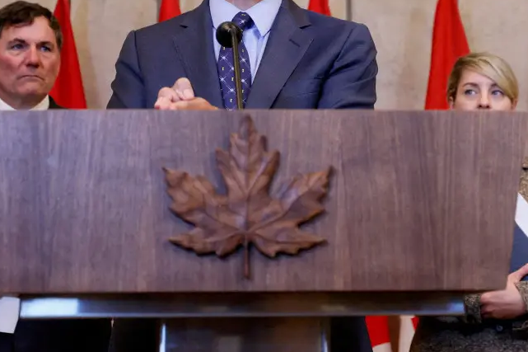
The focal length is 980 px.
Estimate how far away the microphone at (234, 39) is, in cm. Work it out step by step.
Opposite edges: (234, 23), (237, 108)
Real size across the line of sight ~ 12.5 cm
Apparent size = sqrt((237 - 234)**2 + (108 - 23)**2) = 85 px
Depth = focal length * real size / apparent size = 980 * 12.5 / 85 = 144.1 cm
